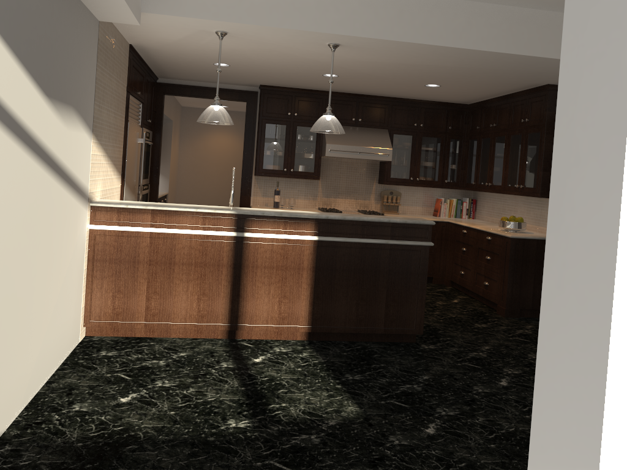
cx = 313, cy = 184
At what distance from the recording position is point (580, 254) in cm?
77

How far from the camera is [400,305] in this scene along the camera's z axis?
469 centimetres

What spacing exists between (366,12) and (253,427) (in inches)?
127

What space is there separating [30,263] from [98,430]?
98 cm

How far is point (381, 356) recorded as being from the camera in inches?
172

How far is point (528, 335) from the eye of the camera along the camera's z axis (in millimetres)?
5296

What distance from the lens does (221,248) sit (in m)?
4.44

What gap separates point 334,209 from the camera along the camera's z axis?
7.59 meters

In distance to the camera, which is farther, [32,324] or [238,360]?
[238,360]

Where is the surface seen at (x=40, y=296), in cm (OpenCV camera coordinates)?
(-162, 67, 320)

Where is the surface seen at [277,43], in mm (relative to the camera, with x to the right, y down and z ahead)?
(-332, -1279, 4928)

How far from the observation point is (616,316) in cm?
70

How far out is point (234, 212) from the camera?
4.42 m

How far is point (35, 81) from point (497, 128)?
18.6 feet

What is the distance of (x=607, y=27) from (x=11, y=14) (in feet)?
8.60

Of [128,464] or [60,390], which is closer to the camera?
[128,464]

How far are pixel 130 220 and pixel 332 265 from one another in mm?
1694

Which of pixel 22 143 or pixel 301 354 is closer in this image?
pixel 22 143

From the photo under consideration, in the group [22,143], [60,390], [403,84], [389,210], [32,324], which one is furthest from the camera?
[389,210]

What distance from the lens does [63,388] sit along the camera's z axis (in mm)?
3346

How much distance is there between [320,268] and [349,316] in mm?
488

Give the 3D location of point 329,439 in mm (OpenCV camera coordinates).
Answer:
(85, 1392, 2949)

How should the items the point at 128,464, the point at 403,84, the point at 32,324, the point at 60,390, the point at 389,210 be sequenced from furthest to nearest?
the point at 389,210, the point at 403,84, the point at 60,390, the point at 32,324, the point at 128,464
